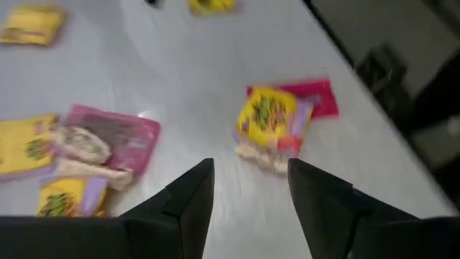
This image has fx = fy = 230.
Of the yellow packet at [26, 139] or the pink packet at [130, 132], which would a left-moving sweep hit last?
The yellow packet.
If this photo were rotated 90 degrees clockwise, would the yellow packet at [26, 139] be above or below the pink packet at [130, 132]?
Above.
